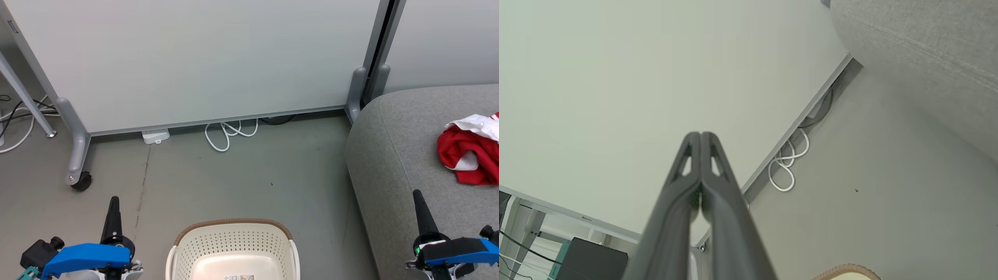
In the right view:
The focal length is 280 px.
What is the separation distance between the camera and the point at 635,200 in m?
0.898

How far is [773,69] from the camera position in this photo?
756mm

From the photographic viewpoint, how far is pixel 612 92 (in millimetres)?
693

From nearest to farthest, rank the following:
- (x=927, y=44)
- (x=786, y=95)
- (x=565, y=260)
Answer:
(x=927, y=44) < (x=786, y=95) < (x=565, y=260)

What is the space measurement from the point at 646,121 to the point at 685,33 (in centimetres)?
27.3

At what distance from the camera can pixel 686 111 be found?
768 mm

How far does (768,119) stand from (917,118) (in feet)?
1.183

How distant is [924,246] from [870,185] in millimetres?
165

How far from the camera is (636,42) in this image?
64.0 cm

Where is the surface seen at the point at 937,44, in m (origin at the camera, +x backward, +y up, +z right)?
(-0.246, 0.079, 0.156)

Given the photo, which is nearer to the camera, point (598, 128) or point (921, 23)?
point (921, 23)

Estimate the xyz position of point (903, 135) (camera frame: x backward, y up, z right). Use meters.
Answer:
(-0.642, 0.009, 0.329)

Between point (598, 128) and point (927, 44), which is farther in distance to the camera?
point (598, 128)

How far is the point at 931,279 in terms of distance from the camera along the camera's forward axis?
496 mm

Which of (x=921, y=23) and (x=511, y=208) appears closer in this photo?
(x=921, y=23)

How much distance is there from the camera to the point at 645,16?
24.28 inches

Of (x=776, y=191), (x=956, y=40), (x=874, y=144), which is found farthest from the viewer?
(x=776, y=191)

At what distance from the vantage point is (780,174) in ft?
3.114

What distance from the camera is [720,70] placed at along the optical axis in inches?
28.60

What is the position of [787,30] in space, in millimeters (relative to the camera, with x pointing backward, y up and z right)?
(-711, 280, 98)

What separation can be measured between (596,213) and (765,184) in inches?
23.78

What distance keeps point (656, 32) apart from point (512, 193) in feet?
2.375

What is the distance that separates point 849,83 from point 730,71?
0.359 m
